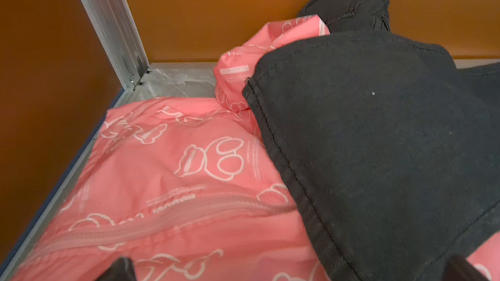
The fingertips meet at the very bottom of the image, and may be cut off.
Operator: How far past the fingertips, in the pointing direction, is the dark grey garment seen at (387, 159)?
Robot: 11.0 centimetres
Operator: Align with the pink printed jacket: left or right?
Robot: Left
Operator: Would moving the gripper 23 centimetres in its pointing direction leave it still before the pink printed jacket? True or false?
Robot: False
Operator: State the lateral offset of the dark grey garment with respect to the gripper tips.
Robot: 6.7 centimetres right
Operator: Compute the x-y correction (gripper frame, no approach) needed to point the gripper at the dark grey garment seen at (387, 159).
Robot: 6.7 centimetres right, then 4.4 centimetres down
